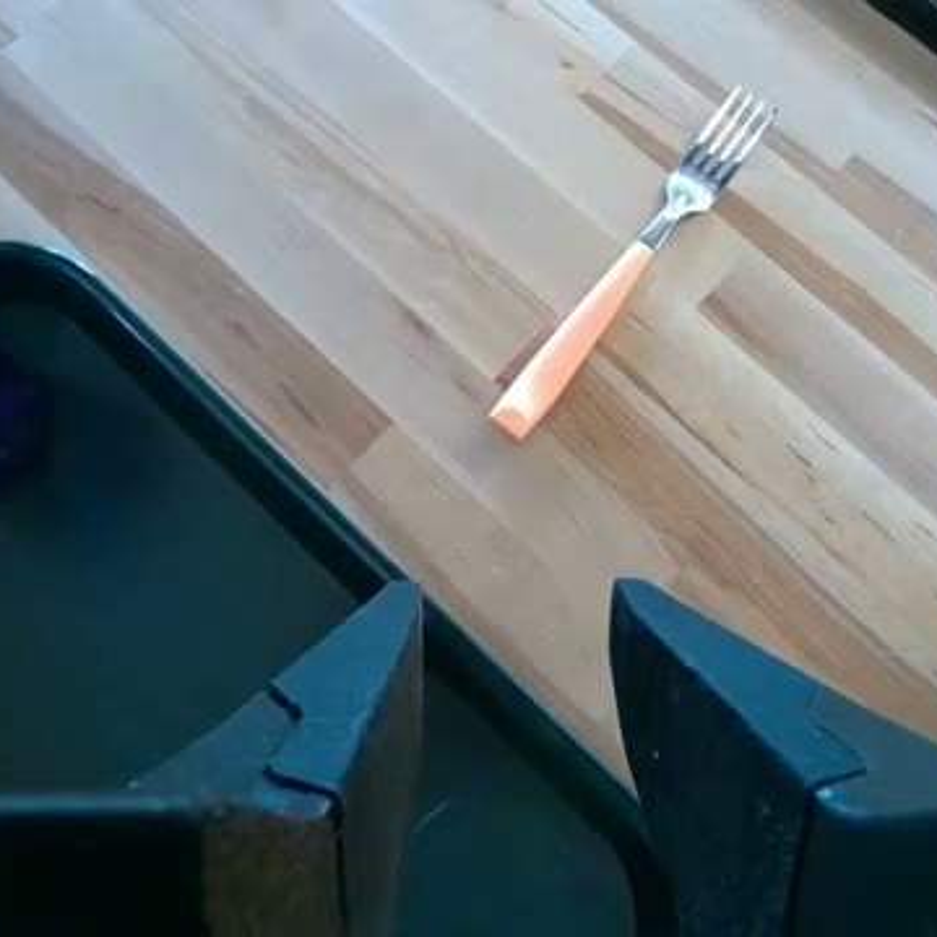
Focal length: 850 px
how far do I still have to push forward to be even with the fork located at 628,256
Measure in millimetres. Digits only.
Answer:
309
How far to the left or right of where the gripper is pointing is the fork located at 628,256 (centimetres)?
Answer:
right 7.6
